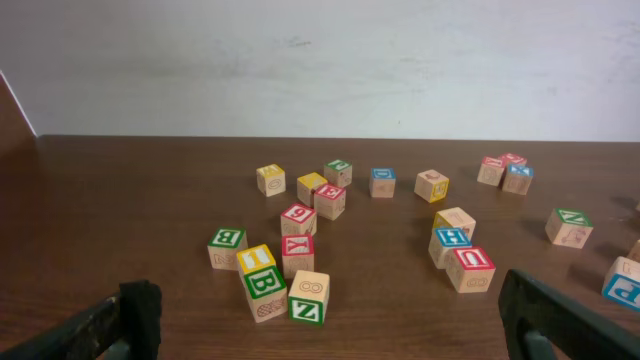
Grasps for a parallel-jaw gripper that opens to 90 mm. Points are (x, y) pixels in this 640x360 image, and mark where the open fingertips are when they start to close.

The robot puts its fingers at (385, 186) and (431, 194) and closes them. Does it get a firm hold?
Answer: No

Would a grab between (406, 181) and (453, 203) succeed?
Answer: Yes

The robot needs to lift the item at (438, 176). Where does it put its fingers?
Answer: [[407, 186], [454, 195]]

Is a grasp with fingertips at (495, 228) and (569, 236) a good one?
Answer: No

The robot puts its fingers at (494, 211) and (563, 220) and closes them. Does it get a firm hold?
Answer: No

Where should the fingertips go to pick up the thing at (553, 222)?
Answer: [[539, 230], [591, 237]]

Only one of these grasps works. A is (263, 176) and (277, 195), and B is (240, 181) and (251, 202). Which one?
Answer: A

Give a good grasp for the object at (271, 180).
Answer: [[254, 190], [288, 180]]

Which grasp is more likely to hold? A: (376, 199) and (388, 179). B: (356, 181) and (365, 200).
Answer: A

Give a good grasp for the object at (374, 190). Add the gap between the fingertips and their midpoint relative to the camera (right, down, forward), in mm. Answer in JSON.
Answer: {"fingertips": [[362, 188], [399, 188]], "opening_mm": 53, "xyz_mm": [84, 11, 454]}

